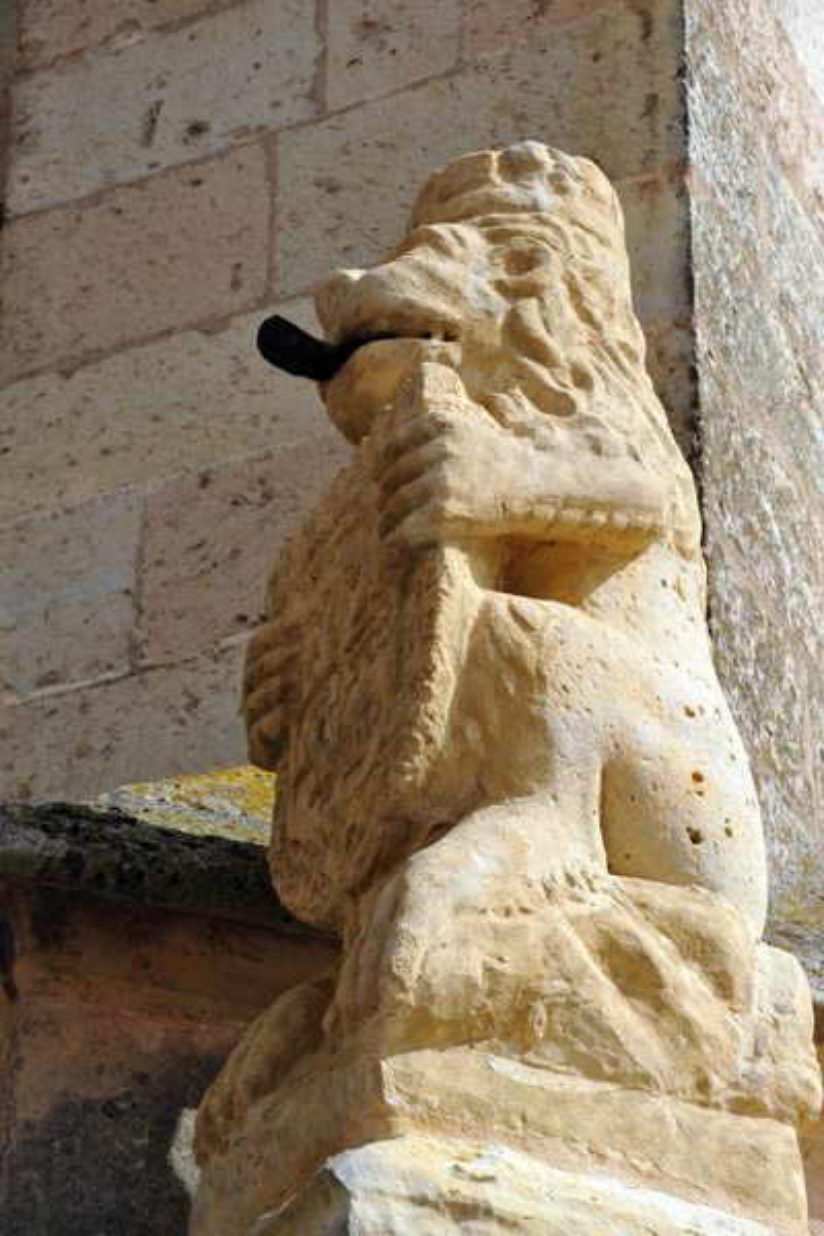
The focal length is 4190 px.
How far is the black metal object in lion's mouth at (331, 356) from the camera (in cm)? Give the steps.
Opposite edges: (266, 317), (394, 338)
Actual size ≈ 15.6 cm
Size in the image = √((394 − 266)² + (338 − 317)²) = 130 px
Distance = focal length × actual size / size in the image = 4190 × 15.6 / 130 = 502.8 cm
